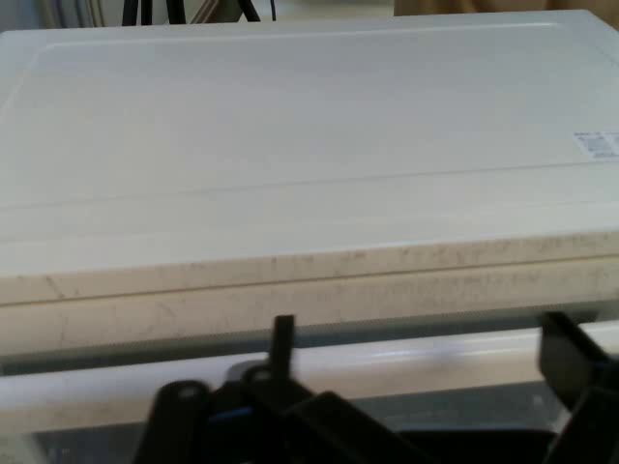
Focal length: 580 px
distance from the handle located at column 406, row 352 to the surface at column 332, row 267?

5.2 centimetres

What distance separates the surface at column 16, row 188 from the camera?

29.9 centimetres

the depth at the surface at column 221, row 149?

33.5 centimetres

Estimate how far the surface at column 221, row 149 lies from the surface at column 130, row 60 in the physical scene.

15.2 centimetres

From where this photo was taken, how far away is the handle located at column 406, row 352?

24.6 centimetres

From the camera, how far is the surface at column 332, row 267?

27.1 centimetres

